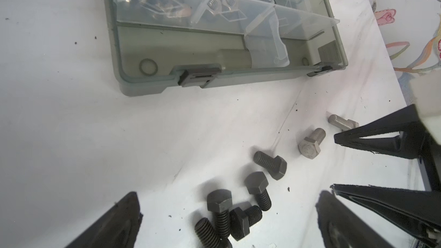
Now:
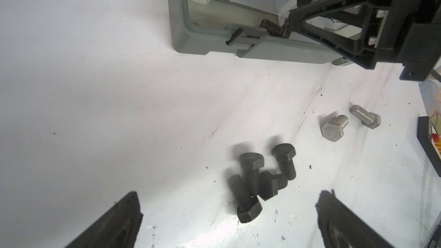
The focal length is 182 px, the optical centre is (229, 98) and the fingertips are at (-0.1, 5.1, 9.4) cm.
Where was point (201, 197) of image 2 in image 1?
out of view
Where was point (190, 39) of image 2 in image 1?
[132, 87]
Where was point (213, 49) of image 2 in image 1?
[169, 86]
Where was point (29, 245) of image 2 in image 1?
out of view
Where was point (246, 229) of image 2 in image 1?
out of view
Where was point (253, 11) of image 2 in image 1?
[216, 35]
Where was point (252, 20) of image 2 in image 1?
[215, 44]
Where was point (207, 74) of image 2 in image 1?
[165, 113]
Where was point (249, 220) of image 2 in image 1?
out of view
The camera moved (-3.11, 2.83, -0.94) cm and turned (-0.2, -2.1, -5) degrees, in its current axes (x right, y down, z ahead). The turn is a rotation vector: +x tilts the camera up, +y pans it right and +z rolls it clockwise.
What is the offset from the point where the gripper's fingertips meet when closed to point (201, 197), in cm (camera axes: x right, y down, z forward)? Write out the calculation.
Match in image 1: out of view, so can't triangulate
Depth by eye ~ 15.4 cm
Right of the camera ~ -2.3 cm
Down from the camera ~ 7.8 cm
From the fingertips = (right, down, depth) - fingertips = (-2.3, 7.8, 15.4) - (-0.1, 5.1, 9.4) = (-2.2, 2.7, 6.0) cm
Between the fingers? no
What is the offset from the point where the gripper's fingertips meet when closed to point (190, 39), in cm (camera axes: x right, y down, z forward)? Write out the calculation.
Match in image 1: (132, 87)
Lens distortion: small
Corrected for the turn = (132, 87) rotated by (0.2, 2.1, 5) degrees = (142, 79)
Shift in x = 142 - 190 = -48 px
Pixels from centre = 142 - 229 = -87 px
Depth = (focal length * move right - pixels from centre * move ahead) / shift = (182 * (-3.11) - (-87) * (-0.94)) / (-48) = (-566.02 - 81.78) / (-48) = -647.8 / (-48) = 13.5 cm
Right of the camera ~ -2.9 cm
Down from the camera ~ -4.1 cm
From the fingertips = (right, down, depth) - fingertips = (-2.9, -4.1, 13.5) - (-0.1, 5.1, 9.4) = (-2.8, -9.2, 4.1) cm
Between the fingers? no
